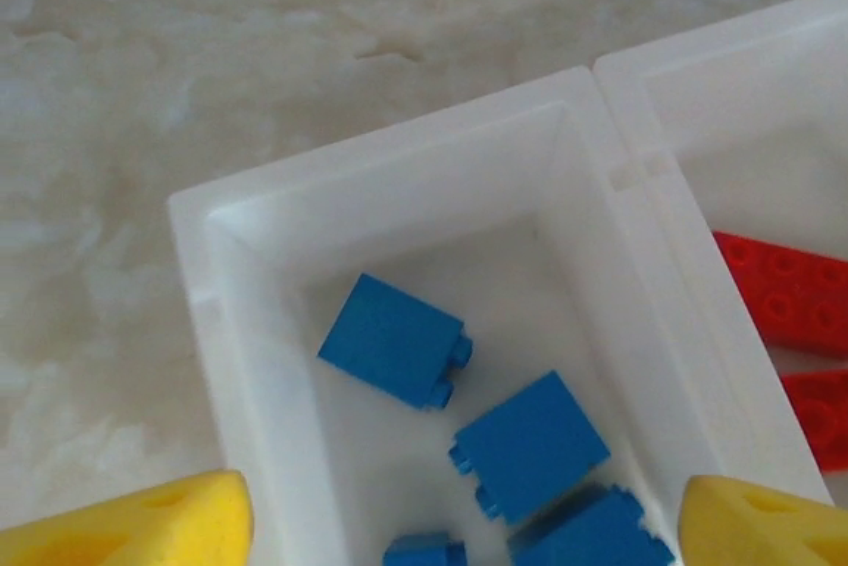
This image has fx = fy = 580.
[request] Tell me the width of the blue lego @ [390, 338] in the real world.
[reply] Approx. 40 mm
[request] What is the distance between the camera and the blue brick @ [590, 565]?
[reply] Approx. 170 mm
[request] distance from camera to the blue lego @ [390, 338]?
[reply] Approx. 188 mm
